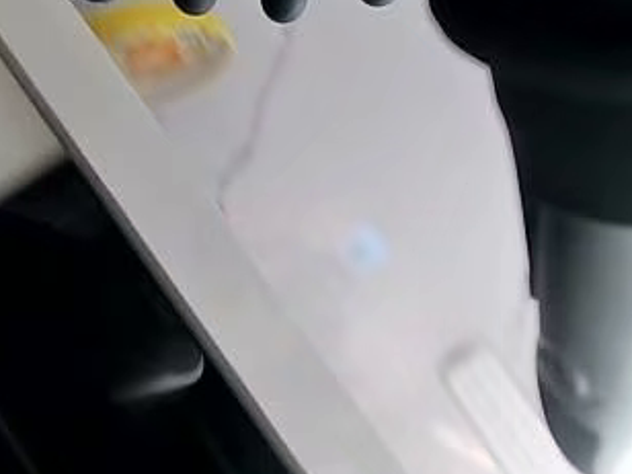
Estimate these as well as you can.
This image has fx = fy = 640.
**distance camera the surface at (567,183)
[centimeters]**
9 centimetres

**the surface at (454,42) or the surface at (606,319) nearer to camera**
the surface at (454,42)

**What depth would a depth sensor at the camera report for the surface at (68,136), in centimeters?**
33 centimetres

**Give the depth of the surface at (602,175) relative to the camera. [centimeters]**
8 centimetres

**Could you estimate how far the surface at (44,27) is from the camera, in centimeters?**
33 centimetres

